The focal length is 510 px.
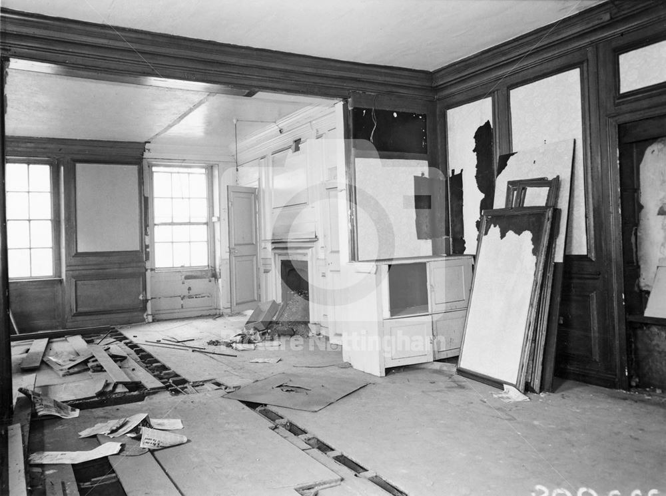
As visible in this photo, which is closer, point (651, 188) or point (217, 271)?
point (651, 188)

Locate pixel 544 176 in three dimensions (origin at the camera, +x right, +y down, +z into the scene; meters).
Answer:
(1.94, -0.65, 4.63)

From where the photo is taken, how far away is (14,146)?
8.34 metres

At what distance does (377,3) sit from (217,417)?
3.45m

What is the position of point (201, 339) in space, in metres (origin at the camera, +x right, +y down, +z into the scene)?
(-1.92, 1.33, 7.36)

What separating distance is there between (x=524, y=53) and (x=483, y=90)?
606 millimetres

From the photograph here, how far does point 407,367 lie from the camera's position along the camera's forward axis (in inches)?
205

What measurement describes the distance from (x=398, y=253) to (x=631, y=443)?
10.1ft

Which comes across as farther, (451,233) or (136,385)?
(451,233)

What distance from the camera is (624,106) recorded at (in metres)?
4.10

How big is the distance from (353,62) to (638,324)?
3.66 metres

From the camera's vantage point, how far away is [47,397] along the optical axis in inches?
167

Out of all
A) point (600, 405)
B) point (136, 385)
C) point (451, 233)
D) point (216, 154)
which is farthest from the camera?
point (216, 154)

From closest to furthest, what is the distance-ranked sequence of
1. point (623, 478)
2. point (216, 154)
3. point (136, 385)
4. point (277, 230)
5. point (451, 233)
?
point (623, 478), point (136, 385), point (451, 233), point (277, 230), point (216, 154)

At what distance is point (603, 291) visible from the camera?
4312 mm

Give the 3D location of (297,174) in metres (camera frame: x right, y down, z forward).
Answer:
(-0.53, -1.11, 7.57)

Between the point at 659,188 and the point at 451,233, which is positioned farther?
the point at 451,233

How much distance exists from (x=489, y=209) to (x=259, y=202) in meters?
4.99

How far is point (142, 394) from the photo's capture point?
4504mm

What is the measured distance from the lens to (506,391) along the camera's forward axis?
4.16m

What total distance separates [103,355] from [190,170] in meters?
4.70

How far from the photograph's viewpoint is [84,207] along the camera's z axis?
28.7 feet

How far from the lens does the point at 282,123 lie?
7.85 metres
